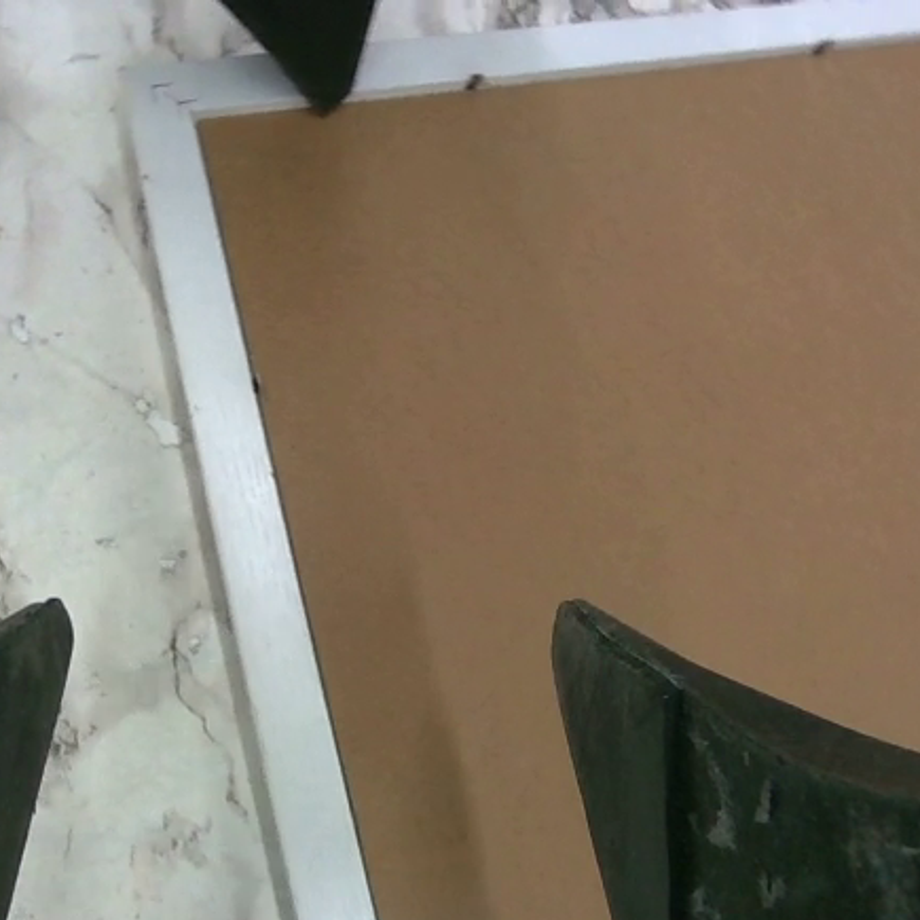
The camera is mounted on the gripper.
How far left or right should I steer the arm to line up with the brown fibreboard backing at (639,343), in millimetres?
99 mm to the right.
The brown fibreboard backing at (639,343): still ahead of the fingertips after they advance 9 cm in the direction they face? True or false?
True.
